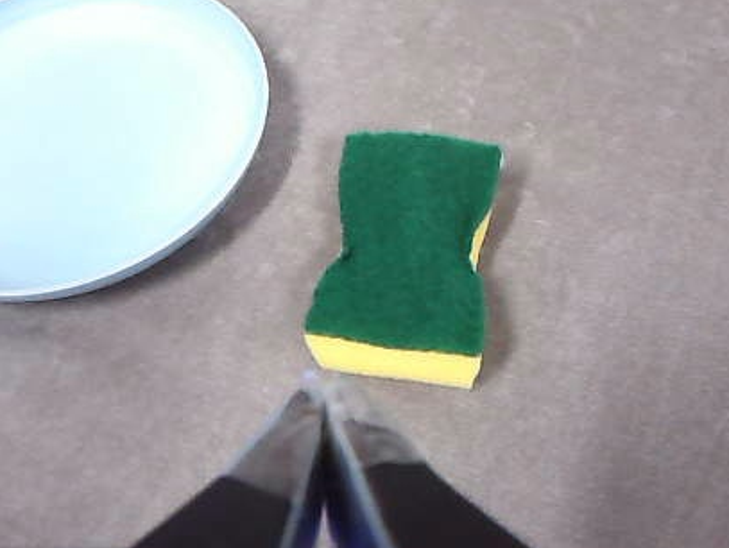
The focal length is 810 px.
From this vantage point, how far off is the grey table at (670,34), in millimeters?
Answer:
~408 millimeters
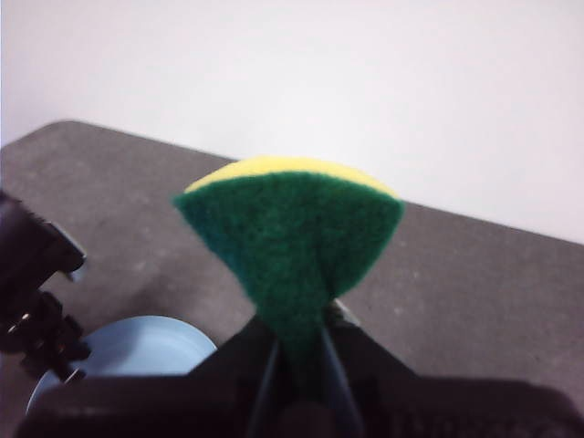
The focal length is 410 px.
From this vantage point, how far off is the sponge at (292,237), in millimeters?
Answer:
~94 millimeters
